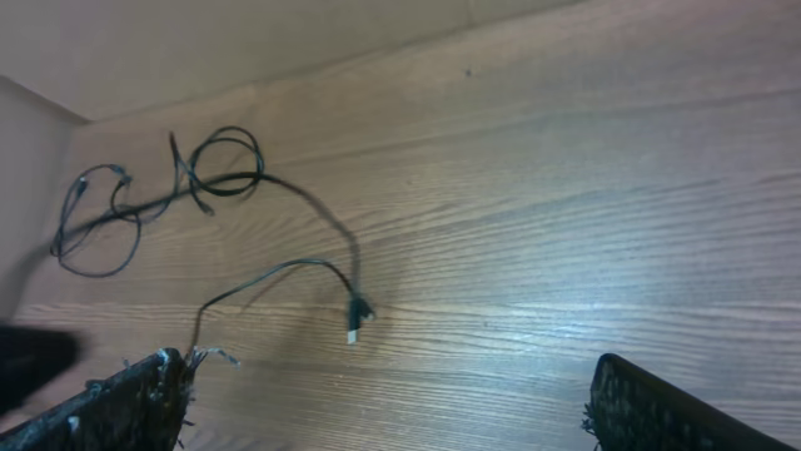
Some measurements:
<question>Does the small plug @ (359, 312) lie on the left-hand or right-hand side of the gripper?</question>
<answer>Left, that's it.</answer>
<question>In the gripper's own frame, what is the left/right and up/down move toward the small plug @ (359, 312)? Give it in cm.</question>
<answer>Go 4.8 cm left and 23.3 cm down.</answer>
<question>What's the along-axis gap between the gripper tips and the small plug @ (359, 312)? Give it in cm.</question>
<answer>33.4 cm along the approach axis.</answer>
